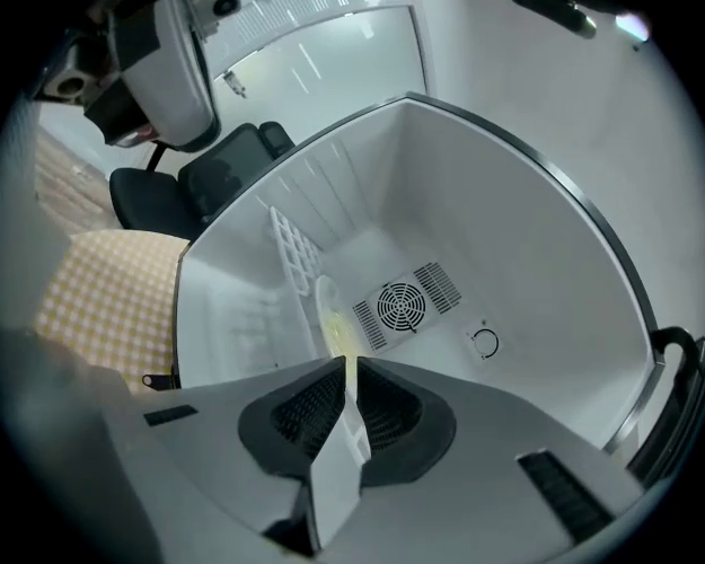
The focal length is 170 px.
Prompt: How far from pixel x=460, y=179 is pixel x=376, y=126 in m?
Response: Approximately 0.127 m

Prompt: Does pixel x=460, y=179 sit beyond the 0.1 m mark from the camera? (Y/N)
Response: Y

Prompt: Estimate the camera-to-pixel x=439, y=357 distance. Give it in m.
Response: Approximately 0.243 m

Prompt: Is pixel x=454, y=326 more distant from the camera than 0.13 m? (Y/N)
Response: Y

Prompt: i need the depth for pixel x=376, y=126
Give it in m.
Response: Approximately 0.173 m

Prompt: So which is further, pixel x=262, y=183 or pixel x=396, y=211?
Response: Pixel x=396, y=211

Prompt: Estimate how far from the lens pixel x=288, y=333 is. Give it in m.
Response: Approximately 0.340 m

